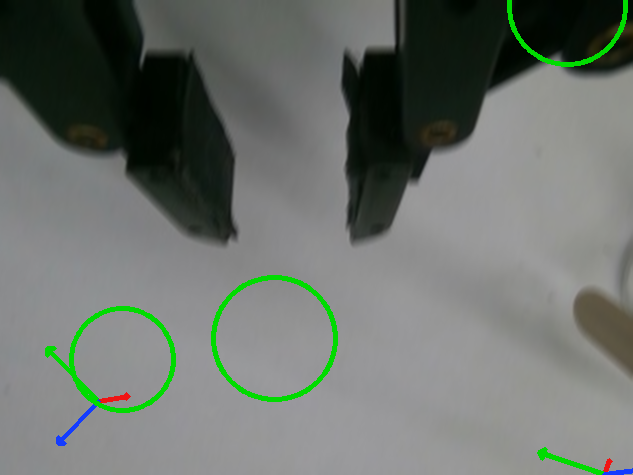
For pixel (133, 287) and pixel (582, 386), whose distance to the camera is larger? Depth comparison of pixel (133, 287) and pixel (582, 386): the farther is pixel (582, 386).
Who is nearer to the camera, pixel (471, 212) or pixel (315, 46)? Comparing pixel (471, 212) with pixel (315, 46), the nearer to the camera is pixel (315, 46).
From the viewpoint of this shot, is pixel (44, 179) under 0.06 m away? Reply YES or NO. NO.
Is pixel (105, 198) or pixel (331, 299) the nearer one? Checking pixel (105, 198) against pixel (331, 299), the one with less depth is pixel (105, 198).
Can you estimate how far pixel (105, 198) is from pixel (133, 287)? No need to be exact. Pixel (133, 287) and pixel (105, 198) are 0.03 m apart.
